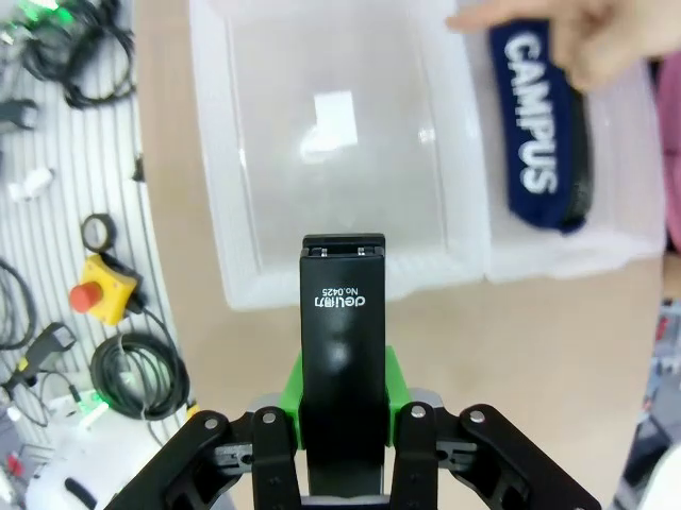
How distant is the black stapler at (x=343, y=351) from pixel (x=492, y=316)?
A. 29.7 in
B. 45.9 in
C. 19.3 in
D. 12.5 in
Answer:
D
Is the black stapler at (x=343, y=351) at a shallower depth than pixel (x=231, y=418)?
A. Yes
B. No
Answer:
A
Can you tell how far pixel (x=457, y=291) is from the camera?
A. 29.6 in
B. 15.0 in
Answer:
B
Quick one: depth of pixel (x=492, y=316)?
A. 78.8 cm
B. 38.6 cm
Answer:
B
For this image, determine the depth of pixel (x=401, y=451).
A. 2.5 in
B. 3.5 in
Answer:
B
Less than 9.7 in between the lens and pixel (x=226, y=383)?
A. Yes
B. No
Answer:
B
